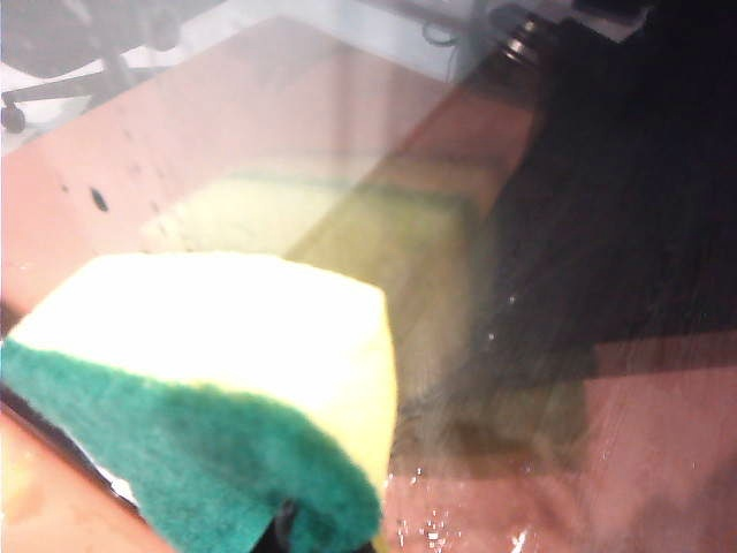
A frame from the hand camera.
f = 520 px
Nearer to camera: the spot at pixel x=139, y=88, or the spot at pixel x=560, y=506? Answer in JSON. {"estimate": "spot at pixel x=560, y=506"}
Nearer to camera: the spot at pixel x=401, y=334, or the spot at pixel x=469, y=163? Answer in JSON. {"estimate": "spot at pixel x=401, y=334"}
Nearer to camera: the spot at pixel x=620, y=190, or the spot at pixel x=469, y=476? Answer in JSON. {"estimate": "spot at pixel x=469, y=476"}
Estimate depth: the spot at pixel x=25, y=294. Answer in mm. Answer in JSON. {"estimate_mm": 374}
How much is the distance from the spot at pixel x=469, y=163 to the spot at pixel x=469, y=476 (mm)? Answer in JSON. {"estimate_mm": 297}
